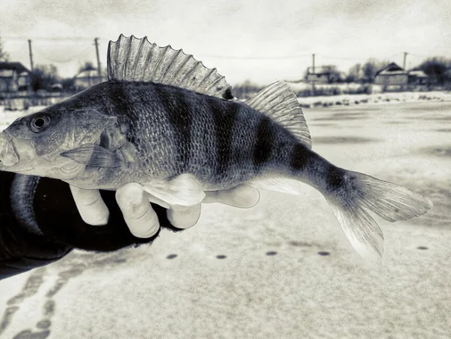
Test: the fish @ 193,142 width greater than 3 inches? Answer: yes
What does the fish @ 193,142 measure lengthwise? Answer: I'd put the fish @ 193,142 at 11.4 inches.
